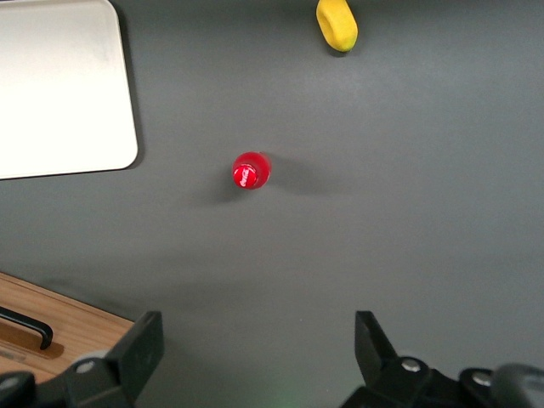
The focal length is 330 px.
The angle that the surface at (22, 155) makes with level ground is 0 deg.
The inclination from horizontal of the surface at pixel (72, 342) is 85 deg.
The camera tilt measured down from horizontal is 80 deg.
